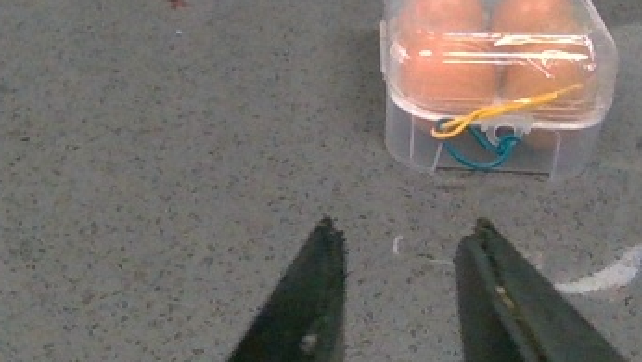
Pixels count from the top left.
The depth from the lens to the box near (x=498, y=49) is 310 mm.
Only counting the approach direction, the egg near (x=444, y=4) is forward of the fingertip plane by 241 mm.
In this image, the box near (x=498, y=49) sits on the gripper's right.
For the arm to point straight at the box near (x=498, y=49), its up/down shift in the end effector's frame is 71 mm down.
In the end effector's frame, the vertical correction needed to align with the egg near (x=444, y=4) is 69 mm down.
